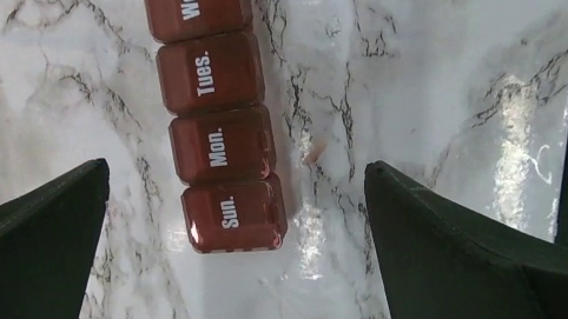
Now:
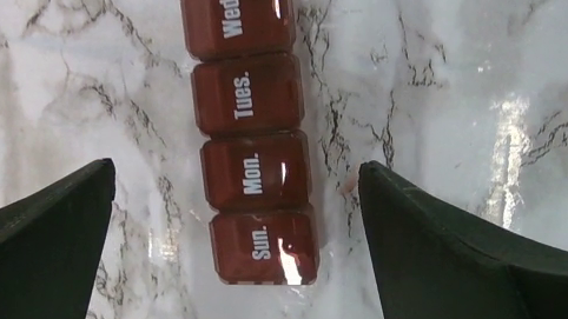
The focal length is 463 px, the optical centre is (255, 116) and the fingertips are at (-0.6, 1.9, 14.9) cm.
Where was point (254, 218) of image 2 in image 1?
[220, 188]
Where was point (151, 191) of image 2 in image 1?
[130, 171]
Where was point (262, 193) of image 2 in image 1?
[227, 165]
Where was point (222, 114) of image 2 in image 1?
[186, 93]
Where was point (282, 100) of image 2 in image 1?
[241, 77]
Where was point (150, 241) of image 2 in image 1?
[132, 220]
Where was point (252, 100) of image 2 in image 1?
[213, 78]
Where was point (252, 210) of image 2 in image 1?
[219, 181]
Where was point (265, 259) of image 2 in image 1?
[234, 227]
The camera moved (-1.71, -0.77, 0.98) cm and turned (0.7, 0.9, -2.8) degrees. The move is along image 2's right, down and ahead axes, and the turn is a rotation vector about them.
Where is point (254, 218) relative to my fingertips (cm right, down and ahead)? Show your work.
In image 1: (220, 188)
Lens distortion: small
Without the rotation = (220, 188) rotated by (-0.7, -0.9, 2.8) degrees = (209, 192)
Disparity in x = 209 - 254 = -45 px
Pixels from centre = 209 - 255 = -46 px
Depth = (focal length · move right - pixels from centre · move ahead) / disparity = (463 · (-1.71) - (-46) · 0.98) / (-45) = (-791.73 - (-45.08)) / (-45) = -746.65 / (-45) = 16.6 cm
Right of the camera = (x - centre x) · depth / focal length = (254 - 255) · 16.6 / 463 = 0.0 cm
Down from the camera = (y - centre y) · depth / focal length = (218 - 116) · 16.6 / 463 = 3.7 cm
From the fingertips = (right, down, depth) - fingertips = (0.0, 3.7, 16.6) - (-0.6, 1.9, 14.9) = (0.6, 1.8, 1.7) cm
Is that point where the fingertips would close? no
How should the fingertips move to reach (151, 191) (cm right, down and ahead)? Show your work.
In image 1: (130, 171)
Lens distortion: small
Without the rotation = (130, 171) rotated by (-0.7, -0.9, 2.8) degrees = (119, 171)
Disparity in x = 119 - 151 = -32 px
Pixels from centre = 119 - 255 = -136 px
Depth = (focal length · move right - pixels from centre · move ahead) / disparity = (463 · (-1.71) - (-136) · 0.98) / (-32) = (-791.73 - (-133.28)) / (-32) = -658.45 / (-32) = 20.6 cm
Right of the camera = (x - centre x) · depth / focal length = (151 - 255) · 20.6 / 463 = -4.6 cm
Down from the camera = (y - centre y) · depth / focal length = (191 - 116) · 20.6 / 463 = 3.3 cm
From the fingertips = (right, down, depth) - fingertips = (-4.6, 3.3, 20.6) - (-0.6, 1.9, 14.9) = (-4.0, 1.4, 5.7) cm
Is that point where the fingertips would close? no
